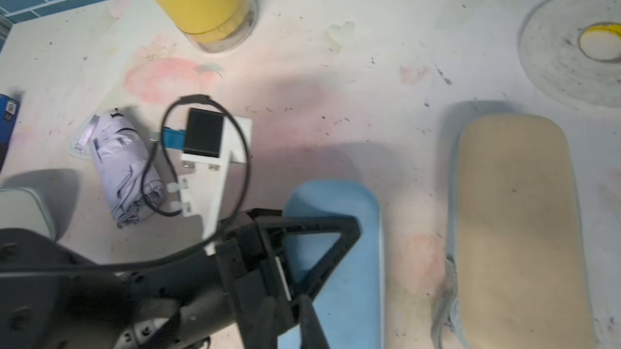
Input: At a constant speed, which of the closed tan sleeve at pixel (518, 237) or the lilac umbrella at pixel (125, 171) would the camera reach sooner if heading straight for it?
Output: the closed tan sleeve
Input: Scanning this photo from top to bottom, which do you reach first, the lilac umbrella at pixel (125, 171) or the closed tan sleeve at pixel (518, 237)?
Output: the lilac umbrella
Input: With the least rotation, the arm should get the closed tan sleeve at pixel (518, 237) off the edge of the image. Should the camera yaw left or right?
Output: left
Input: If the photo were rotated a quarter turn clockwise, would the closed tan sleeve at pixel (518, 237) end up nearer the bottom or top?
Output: bottom
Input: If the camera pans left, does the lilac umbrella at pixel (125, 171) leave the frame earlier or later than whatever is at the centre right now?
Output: later
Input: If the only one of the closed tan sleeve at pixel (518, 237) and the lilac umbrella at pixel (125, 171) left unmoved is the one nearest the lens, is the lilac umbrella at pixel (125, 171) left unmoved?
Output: no
